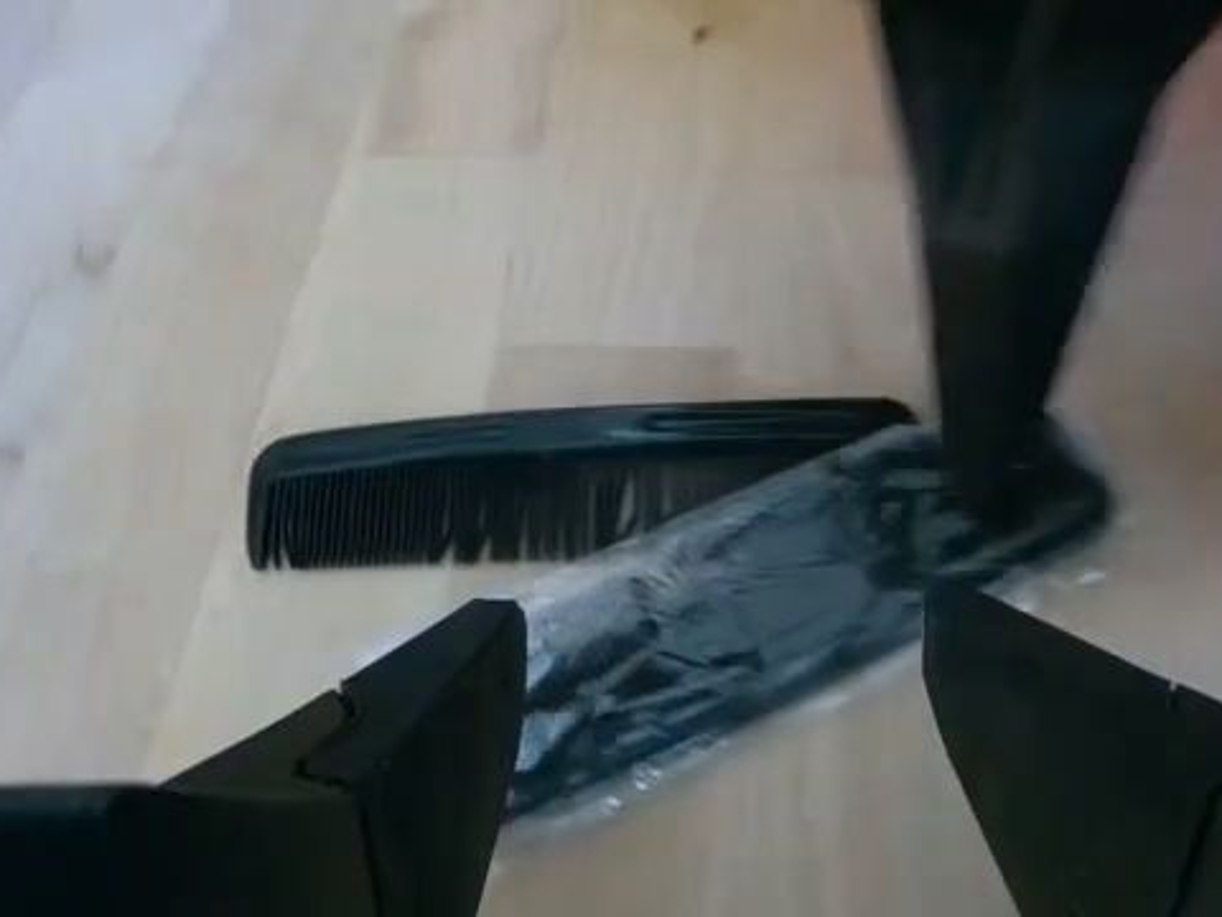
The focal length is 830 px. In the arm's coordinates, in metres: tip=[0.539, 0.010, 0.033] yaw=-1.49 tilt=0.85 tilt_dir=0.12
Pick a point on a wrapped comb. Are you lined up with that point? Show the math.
Wrapped comb: pixel (765, 599)
Spot straight below the gripper: (715, 671)
Offset right in the picture ≈ 0.009 m
Offset up in the picture ≈ 0.011 m
Picture right, in the arm's axes = (cos(yaw), sin(yaw)) = (cos(-1.49), sin(-1.49)) = (0.081, -0.997)
Picture up, in the arm's axes = (-sin(yaw), cos(yaw)) = (0.997, 0.081)
Move = offset right * picture right + offset up * picture up = 0.009 * (0.081, -0.997) + 0.011 * (0.997, 0.081) = (0.012, -0.008) m
New position = tip + move = (0.539, 0.010) + (0.012, -0.008) = (0.551, 0.002) m
Length of the move = sqrt(0.012^2 + (-0.008)^2) = 0.014 m
Lined up (within 0.02 m)? 0.014 < 0.02, so yes
